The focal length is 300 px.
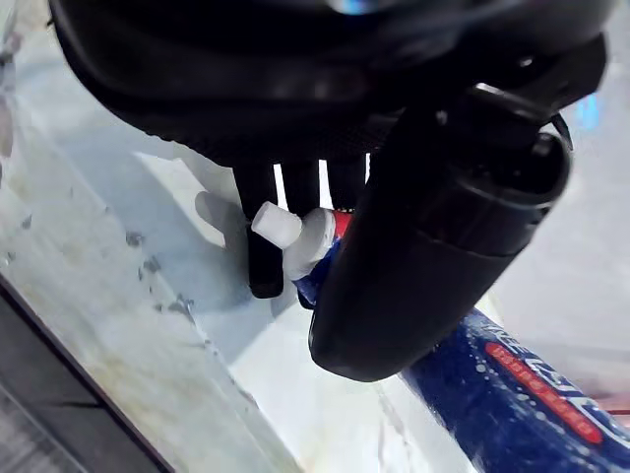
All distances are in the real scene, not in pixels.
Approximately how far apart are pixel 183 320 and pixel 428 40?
16.2cm

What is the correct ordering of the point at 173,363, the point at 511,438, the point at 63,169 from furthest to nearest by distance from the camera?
the point at 173,363 → the point at 63,169 → the point at 511,438

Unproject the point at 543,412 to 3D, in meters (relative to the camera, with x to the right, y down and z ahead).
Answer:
(0.046, 0.035, 0.064)

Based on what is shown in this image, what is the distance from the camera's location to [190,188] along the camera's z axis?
166 mm

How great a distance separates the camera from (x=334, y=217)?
11.3 cm

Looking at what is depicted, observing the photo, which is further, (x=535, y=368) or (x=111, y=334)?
(x=111, y=334)

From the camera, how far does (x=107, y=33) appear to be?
0.044 meters

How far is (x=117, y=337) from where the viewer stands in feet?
0.550

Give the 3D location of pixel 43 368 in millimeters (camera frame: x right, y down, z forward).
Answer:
(-159, 66, 164)

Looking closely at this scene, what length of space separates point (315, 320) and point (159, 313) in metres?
0.114

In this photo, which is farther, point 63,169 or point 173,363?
point 173,363

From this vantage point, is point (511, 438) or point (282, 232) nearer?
point (511, 438)

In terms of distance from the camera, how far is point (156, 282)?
0.501ft

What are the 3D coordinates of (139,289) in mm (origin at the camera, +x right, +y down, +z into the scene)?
(-99, 21, 154)

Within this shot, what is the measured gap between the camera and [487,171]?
4.6 centimetres

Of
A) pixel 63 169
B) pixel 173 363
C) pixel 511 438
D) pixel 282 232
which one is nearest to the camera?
pixel 511 438

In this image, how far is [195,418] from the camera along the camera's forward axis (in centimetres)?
17.8

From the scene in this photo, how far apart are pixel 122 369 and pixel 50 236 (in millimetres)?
84

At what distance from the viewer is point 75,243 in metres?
0.150

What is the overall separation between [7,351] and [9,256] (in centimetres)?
5.6

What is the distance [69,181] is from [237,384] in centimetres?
13.4

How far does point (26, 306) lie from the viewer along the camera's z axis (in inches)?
6.87

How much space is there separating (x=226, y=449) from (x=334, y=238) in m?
0.159
